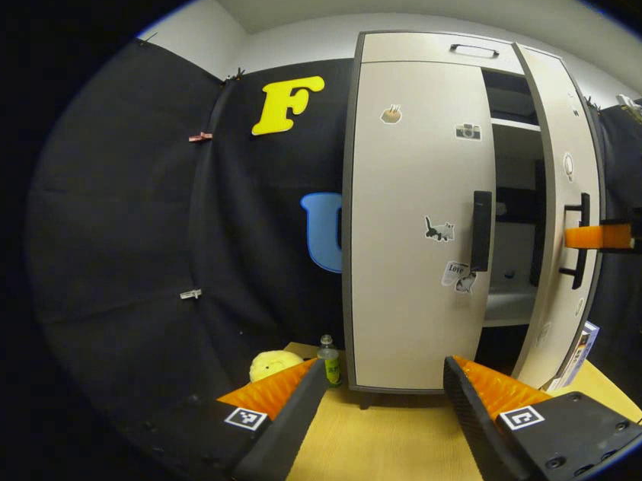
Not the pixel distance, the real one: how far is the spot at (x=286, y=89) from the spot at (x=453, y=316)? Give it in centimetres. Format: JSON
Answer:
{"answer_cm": 109.1}
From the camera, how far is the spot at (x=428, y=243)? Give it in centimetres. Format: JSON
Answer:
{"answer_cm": 38.2}
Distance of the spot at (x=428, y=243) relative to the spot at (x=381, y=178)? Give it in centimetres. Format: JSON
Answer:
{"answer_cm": 15.2}
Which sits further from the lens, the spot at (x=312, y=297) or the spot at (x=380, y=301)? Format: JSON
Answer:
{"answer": "spot at (x=312, y=297)"}
